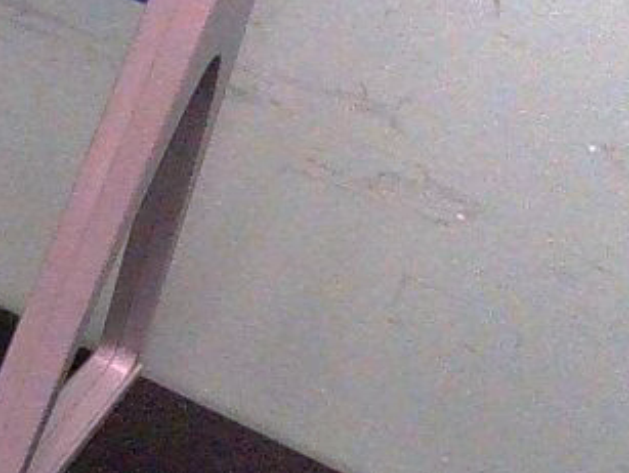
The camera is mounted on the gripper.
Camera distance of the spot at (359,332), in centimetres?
42 cm

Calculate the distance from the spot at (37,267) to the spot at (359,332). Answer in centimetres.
18 cm

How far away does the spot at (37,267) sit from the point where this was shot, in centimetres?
44 cm

